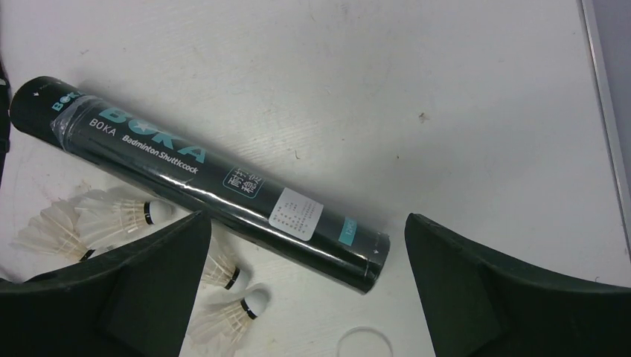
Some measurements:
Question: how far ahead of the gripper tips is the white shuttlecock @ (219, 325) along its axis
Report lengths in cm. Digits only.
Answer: 1.9

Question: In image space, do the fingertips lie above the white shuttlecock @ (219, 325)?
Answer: yes

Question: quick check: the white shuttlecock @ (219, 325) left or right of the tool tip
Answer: left

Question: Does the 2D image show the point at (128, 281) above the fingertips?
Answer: no

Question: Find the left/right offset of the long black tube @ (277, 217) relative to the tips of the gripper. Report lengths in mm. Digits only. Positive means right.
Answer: -30

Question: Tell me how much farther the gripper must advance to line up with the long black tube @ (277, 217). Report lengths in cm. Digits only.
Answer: 8.5

